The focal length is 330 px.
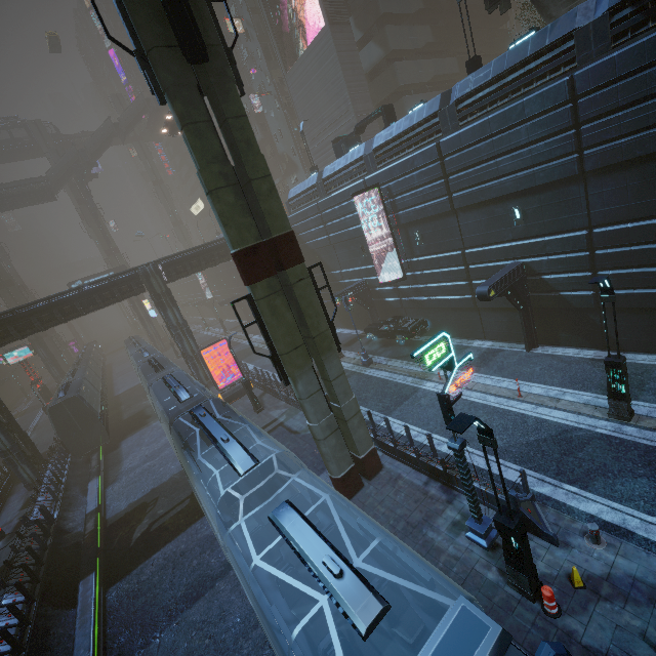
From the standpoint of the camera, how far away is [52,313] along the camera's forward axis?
2358 cm

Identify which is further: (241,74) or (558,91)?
(241,74)

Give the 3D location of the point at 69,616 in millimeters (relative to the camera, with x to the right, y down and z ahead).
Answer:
(-10683, 11910, 13539)

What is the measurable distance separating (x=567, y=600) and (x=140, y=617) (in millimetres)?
14522

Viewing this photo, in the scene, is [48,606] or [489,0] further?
[489,0]

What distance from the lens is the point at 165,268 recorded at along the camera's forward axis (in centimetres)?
2756

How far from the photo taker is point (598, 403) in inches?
512

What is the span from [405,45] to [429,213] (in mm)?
24084

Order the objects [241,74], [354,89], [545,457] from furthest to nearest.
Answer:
[241,74]
[354,89]
[545,457]

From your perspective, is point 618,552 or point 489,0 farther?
point 489,0

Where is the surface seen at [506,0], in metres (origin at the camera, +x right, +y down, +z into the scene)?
(8.97, -16.43, 16.45)

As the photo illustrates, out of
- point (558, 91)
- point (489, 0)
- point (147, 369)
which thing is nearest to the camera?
point (558, 91)

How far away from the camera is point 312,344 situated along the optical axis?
11.8 m

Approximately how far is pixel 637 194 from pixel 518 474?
1154 centimetres

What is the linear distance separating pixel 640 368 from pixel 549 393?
3690 mm

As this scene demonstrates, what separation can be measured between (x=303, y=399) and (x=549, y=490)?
8429 mm

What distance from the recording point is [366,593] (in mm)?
5191

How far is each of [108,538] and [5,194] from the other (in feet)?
177

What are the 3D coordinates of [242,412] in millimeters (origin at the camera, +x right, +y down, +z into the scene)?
(-6124, 6051, 23469)

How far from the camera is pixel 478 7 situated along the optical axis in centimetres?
3884

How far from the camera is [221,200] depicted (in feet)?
31.3

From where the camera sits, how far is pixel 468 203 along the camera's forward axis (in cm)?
1750

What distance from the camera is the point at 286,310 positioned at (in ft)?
35.7
